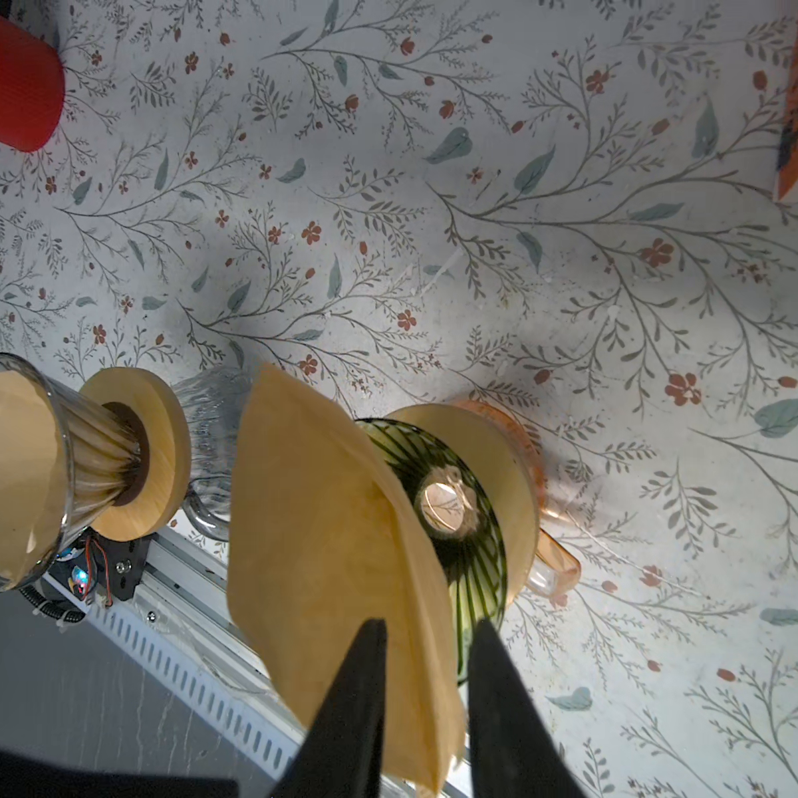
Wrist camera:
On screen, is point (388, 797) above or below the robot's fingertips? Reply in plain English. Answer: Point (388, 797) appears below the robot's fingertips in the picture.
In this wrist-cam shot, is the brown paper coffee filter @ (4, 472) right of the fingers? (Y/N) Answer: N
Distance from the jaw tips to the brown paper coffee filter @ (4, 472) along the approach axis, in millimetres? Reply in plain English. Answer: Roughly 117 millimeters.
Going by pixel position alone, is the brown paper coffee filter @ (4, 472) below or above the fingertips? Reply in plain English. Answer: The brown paper coffee filter @ (4, 472) appears above the fingertips in the image.
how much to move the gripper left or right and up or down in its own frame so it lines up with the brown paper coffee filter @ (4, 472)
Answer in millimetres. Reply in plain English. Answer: The gripper should go 203 millimeters to the left and 44 millimeters down.
